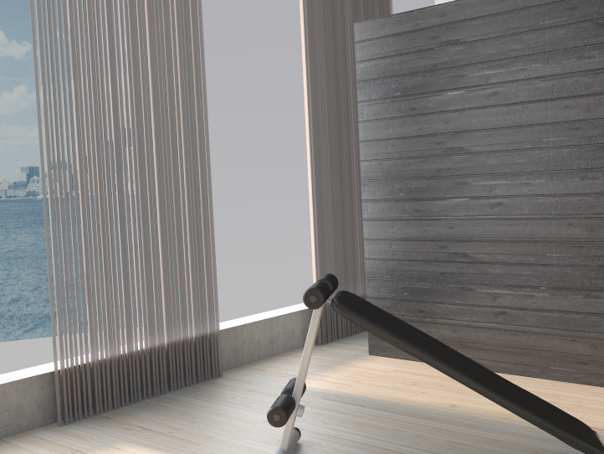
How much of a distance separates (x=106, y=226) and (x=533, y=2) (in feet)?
8.40

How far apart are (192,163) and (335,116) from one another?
140 centimetres

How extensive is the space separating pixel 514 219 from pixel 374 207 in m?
0.95

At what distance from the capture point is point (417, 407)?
3698 millimetres

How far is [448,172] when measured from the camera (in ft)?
14.3

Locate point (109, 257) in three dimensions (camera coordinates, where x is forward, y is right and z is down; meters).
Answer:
(3.88, -1.01, 0.16)

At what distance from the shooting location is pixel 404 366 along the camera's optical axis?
14.8 ft

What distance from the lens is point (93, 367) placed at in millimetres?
3822

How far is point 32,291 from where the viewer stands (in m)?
31.7

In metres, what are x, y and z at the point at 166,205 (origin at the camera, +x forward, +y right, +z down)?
(4.21, -0.77, -0.12)

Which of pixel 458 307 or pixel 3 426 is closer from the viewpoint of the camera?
pixel 3 426

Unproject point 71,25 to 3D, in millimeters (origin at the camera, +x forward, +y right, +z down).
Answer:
(3715, -1156, -1009)

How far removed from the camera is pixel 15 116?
102ft

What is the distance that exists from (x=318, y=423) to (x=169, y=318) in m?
1.16

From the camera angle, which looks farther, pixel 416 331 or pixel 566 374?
pixel 566 374

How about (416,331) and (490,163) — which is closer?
(416,331)

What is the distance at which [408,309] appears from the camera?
4631 mm

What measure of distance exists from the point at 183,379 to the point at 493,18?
2682mm

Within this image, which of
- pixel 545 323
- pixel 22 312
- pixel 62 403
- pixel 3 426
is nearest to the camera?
pixel 3 426

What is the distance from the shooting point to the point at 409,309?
4627mm

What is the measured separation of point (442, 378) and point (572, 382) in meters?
0.69

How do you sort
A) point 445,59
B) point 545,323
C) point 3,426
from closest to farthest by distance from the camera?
point 3,426 < point 545,323 < point 445,59

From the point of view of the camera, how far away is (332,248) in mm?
5302
